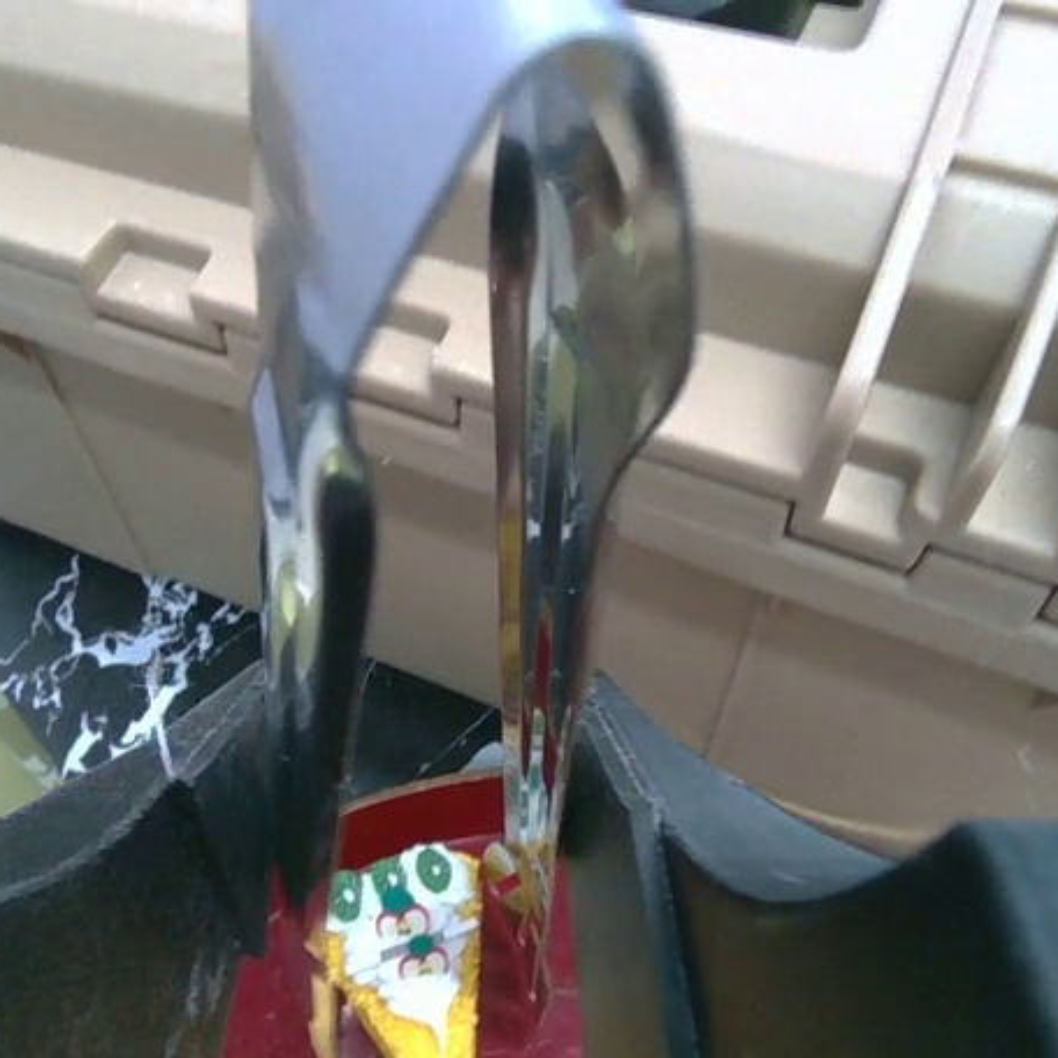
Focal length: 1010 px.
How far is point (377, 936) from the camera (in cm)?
25.2
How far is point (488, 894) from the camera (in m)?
0.257
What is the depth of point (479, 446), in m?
0.178
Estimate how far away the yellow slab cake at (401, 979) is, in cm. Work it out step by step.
Physical span ≈ 3.5 cm
Edge pixels: (335, 979), (476, 979)
Span in the image = 476 - 335 = 141 px
Depth = focal length * physical span / span in the image = 1010 * 3.5 / 141 = 25.1 cm
